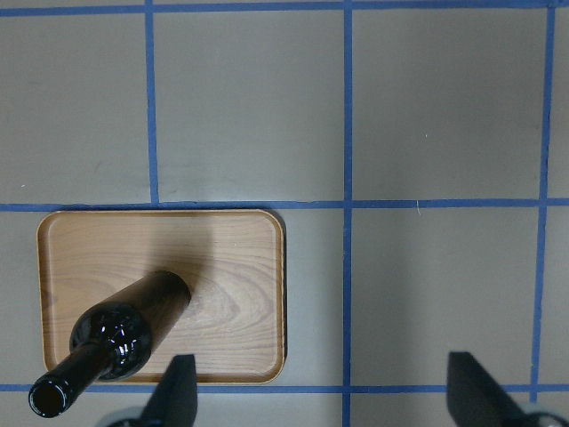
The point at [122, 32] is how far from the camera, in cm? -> That's 50.6 cm.
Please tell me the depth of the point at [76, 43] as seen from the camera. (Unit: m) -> Somewhere near 0.508 m.
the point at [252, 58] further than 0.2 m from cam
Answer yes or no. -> Yes
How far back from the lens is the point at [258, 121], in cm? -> Approximately 51.2 cm.
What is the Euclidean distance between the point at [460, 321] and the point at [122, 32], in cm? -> About 55.8 cm apart.
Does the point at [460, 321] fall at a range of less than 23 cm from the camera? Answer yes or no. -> No
